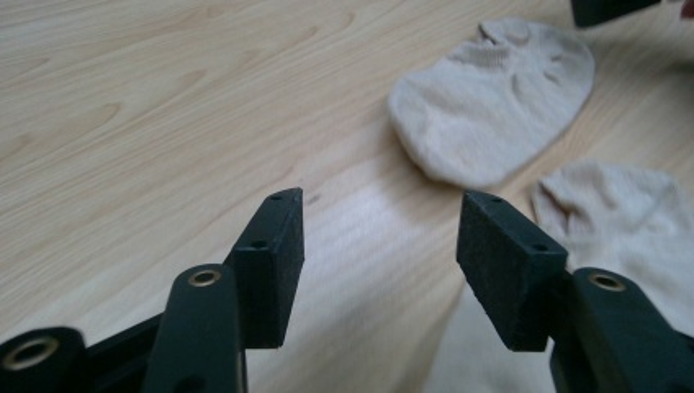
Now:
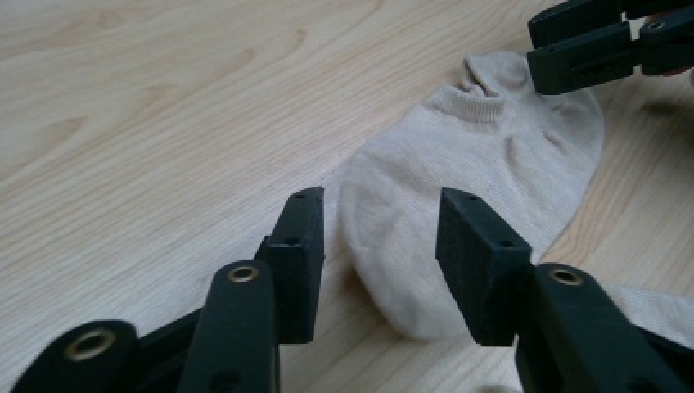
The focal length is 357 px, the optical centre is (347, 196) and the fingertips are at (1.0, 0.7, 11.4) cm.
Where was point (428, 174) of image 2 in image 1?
[450, 96]
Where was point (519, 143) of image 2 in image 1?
[522, 77]
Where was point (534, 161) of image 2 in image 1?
[533, 88]
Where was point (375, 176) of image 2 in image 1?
[411, 94]
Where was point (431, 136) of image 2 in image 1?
[453, 74]
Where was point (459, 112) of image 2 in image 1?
[474, 59]
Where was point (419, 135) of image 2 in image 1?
[444, 73]
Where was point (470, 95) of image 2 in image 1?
[482, 46]
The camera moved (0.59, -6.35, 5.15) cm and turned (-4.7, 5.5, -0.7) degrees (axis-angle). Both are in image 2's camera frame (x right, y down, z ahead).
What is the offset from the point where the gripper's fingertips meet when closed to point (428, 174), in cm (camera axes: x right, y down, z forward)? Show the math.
Match in image 1: (450, 96)
Lens distortion: small
Corrected for the turn = (450, 96) rotated by (4.7, -5.5, 0.7) degrees = (417, 67)
Parallax in y = 67 - 174 = -107 px
Pixels from centre = 67 - 196 = -129 px
Depth = (focal length × move down - pixels from centre × move ahead) / parallax = (357 × (-6.35) - (-129) × 5.15) / (-107) = (-2266.95 - (-664.35)) / (-107) = -1602.6 / (-107) = 15.0 cm
Right of the camera = (x - centre x) × depth / focal length = (428 - 347) × 15.0 / 357 = 3.4 cm
Down from the camera = (y - centre y) × depth / focal length = (174 - 196) × 15.0 / 357 = -0.9 cm
From the fingertips = (right, down, depth) - fingertips = (3.4, -0.9, 15.0) - (1.0, 0.7, 11.4) = (2.4, -1.6, 3.6) cm
Would closing now pinch that exact spot? no
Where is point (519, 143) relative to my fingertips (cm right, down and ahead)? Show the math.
Match in image 1: (522, 77)
Lens distortion: small
Corrected for the turn = (522, 77) rotated by (4.7, -5.5, 0.7) degrees = (487, 51)
Parallax in y = 51 - 143 = -92 px
Pixels from centre = 51 - 196 = -145 px
Depth = (focal length × move down - pixels from centre × move ahead) / parallax = (357 × (-6.35) - (-145) × 5.15) / (-92) = (-2266.95 - (-746.75)) / (-92) = -1520.2 / (-92) = 16.5 cm
Right of the camera = (x - centre x) × depth / focal length = (519 - 347) × 16.5 / 357 = 7.9 cm
Down from the camera = (y - centre y) × depth / focal length = (143 - 196) × 16.5 / 357 = -2.4 cm
From the fingertips = (right, down, depth) - fingertips = (7.9, -2.4, 16.5) - (1.0, 0.7, 11.4) = (6.9, -3.1, 5.1) cm
Would closing now pinch that exact spot? no
